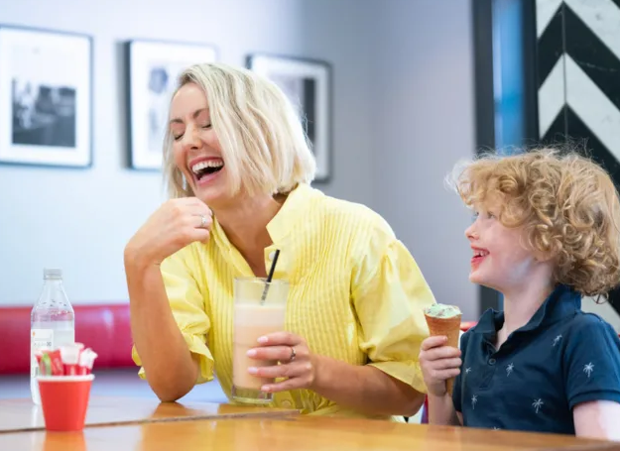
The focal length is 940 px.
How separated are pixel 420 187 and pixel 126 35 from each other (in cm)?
151

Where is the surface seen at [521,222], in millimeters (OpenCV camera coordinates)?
(371, -5, 1653)

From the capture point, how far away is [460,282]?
162 inches

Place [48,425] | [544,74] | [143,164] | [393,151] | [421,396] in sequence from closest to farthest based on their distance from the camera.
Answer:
[48,425] < [421,396] < [544,74] < [143,164] < [393,151]

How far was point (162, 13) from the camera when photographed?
3.95m

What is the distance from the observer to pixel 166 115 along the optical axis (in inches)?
82.7

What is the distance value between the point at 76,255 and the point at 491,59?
6.23ft

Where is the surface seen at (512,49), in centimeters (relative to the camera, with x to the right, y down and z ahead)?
(85, -75, 398)

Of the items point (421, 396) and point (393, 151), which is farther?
point (393, 151)

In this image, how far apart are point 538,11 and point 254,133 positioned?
1.55 m

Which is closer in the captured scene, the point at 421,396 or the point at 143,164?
the point at 421,396

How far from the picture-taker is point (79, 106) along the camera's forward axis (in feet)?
12.1

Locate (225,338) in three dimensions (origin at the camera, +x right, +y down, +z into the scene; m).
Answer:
(-0.17, 0.23, 1.91)

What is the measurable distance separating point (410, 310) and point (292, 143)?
0.46 meters

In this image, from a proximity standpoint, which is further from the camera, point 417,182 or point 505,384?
point 417,182

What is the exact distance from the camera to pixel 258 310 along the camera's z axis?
1.58 meters

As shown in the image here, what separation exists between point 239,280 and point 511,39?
270cm

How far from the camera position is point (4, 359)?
10.5 ft

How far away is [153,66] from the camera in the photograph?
3.87m

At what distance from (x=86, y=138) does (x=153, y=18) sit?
608 mm

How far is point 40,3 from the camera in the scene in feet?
12.0

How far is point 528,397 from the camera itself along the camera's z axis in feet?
5.01

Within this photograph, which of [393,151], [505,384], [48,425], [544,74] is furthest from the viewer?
[393,151]
